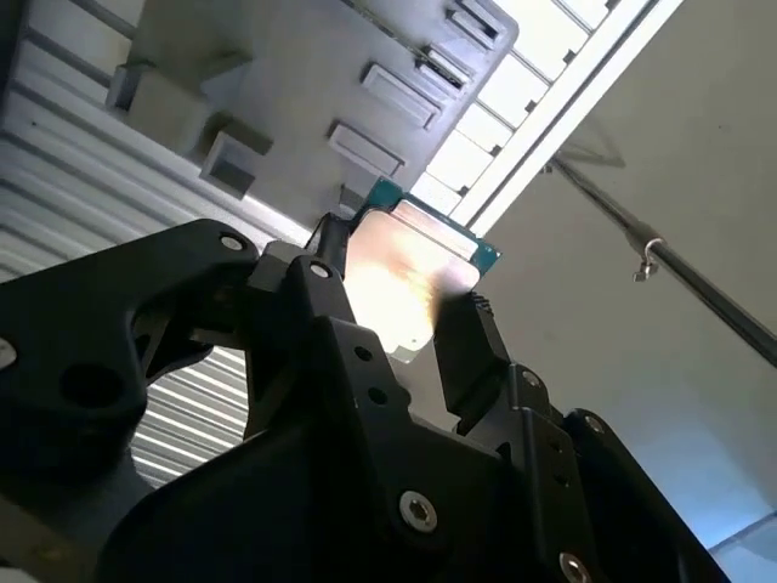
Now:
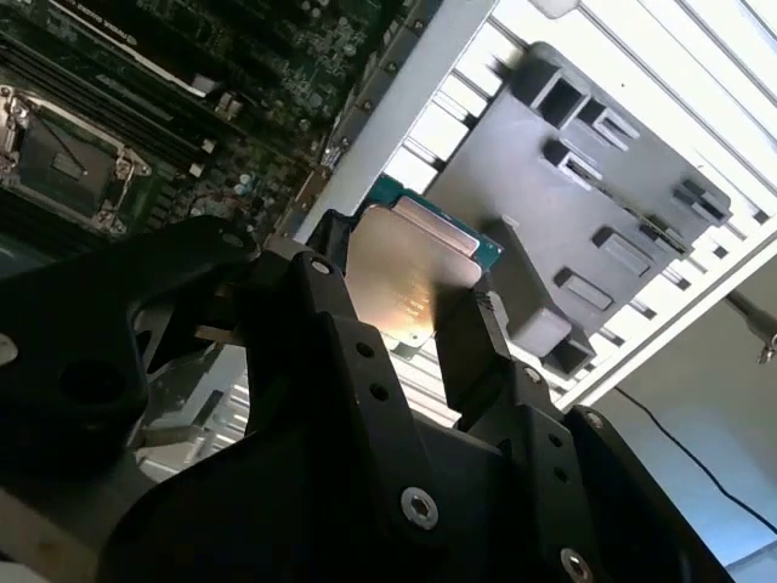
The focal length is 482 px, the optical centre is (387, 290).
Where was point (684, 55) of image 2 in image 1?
out of view
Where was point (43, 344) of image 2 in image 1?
on the gripper
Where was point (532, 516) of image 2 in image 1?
on the gripper
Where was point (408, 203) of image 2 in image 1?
moved
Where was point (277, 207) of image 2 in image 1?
out of view
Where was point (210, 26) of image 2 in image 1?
out of view
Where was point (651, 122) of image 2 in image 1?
out of view
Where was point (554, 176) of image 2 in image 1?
out of view
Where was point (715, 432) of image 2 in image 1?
[678, 411]
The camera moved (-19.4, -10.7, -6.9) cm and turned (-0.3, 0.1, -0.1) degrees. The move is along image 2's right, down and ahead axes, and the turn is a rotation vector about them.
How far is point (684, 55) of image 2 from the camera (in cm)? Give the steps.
Same point in image 1: out of view, so can't triangulate
Depth ≈ 34.3 cm
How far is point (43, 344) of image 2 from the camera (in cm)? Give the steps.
Same point in image 1: it moves with the camera, so can't triangulate
Depth ≈ 6.3 cm
